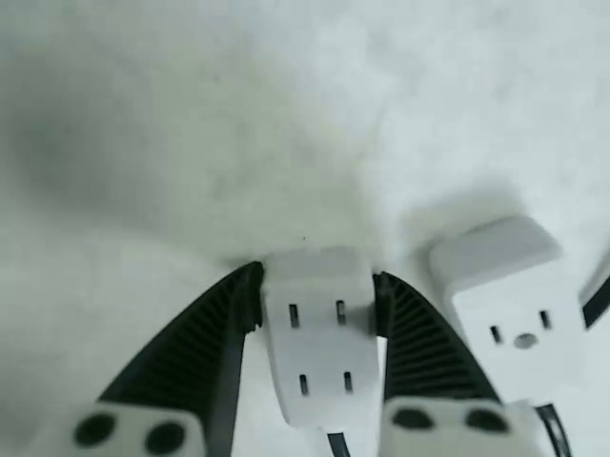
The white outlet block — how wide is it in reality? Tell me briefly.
Somewhere near 3.1 cm.
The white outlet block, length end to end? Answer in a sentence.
I make the white outlet block about 5.6 cm.
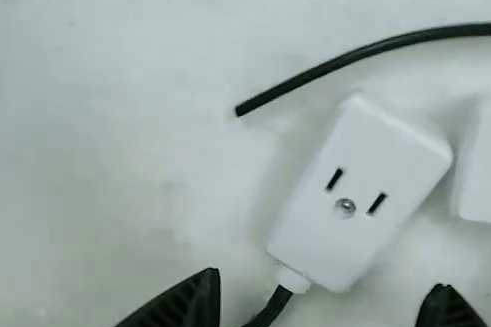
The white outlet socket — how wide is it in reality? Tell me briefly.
Somewhere near 3.1 cm.
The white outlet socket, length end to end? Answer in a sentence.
I make the white outlet socket about 5.4 cm.
